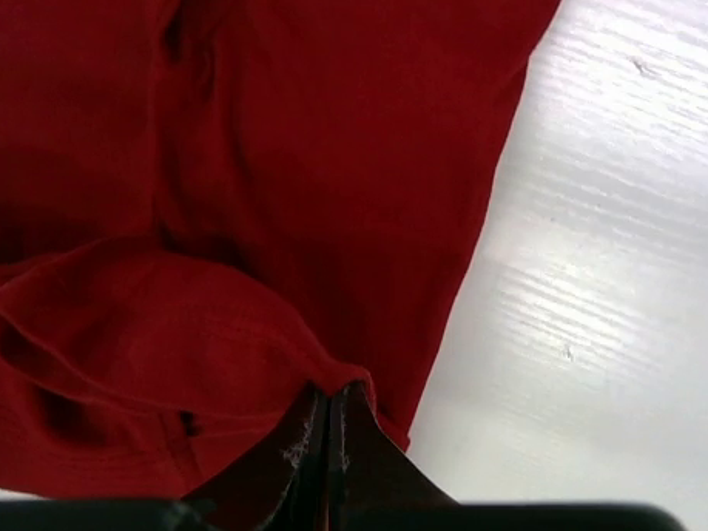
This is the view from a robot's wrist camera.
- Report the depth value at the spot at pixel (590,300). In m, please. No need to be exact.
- 0.23 meters
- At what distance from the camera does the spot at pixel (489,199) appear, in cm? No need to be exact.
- 22 centimeters
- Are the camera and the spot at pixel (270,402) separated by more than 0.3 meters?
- No
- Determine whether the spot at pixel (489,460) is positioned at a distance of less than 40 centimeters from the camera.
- Yes
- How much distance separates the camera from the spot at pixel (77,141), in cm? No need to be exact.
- 23 centimeters
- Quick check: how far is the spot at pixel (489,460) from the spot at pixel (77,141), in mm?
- 212 millimeters
